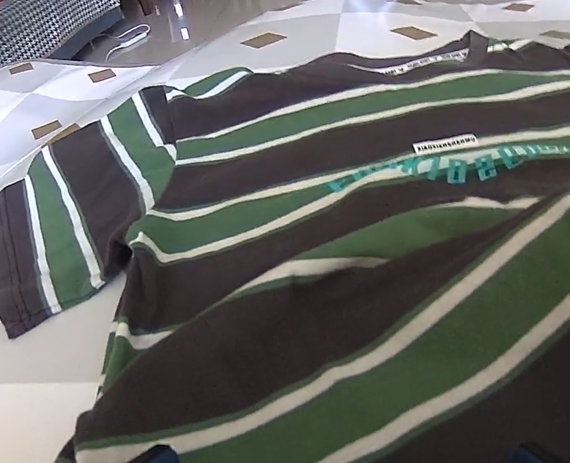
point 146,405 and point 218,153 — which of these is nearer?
point 146,405

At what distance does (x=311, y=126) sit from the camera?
326mm

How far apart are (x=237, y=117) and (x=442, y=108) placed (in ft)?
0.453

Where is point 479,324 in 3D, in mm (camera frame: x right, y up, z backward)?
(68, -31, -166)

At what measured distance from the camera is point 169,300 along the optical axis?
0.747 ft

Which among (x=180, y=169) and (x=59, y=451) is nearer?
(x=59, y=451)

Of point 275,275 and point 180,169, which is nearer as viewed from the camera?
point 275,275

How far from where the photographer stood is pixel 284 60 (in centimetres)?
51.6

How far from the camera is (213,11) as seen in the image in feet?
6.515

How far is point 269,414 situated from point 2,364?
16.3 cm

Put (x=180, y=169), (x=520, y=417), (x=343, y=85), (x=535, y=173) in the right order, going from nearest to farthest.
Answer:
(x=520, y=417) < (x=535, y=173) < (x=180, y=169) < (x=343, y=85)

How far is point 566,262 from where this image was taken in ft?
0.546

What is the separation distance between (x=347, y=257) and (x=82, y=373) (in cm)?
13.1

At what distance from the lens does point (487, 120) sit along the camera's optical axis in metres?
0.302

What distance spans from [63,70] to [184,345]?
0.813 meters

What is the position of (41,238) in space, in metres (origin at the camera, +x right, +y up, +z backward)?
(-0.159, 0.002, -0.308)

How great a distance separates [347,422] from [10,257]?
25.6 centimetres

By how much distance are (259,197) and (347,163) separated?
54 millimetres

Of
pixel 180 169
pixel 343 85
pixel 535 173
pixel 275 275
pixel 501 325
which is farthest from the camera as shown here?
pixel 343 85

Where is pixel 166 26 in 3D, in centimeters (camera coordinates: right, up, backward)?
(-48.8, 84.4, -192.1)

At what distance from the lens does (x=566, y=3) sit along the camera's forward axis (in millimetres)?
631

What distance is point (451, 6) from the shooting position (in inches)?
27.51

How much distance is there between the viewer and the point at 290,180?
28.6cm
